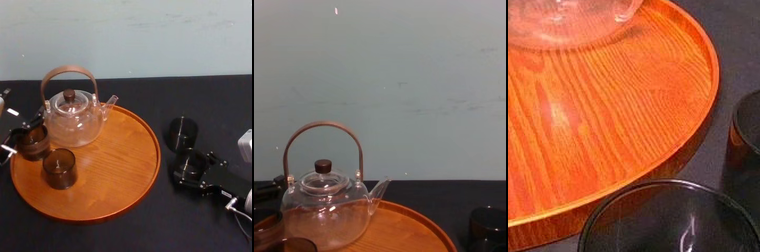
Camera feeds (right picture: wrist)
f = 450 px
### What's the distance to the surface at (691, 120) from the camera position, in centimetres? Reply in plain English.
Relative to the camera, the surface at (691, 120) sits at a depth of 29.6 centimetres.

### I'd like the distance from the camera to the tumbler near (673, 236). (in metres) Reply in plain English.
Measured from the camera, the tumbler near (673, 236) is 0.196 metres away.

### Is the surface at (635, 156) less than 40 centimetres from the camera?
Yes

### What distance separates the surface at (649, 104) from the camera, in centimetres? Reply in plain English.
The estimated depth of the surface at (649, 104) from the camera is 31.3 centimetres.

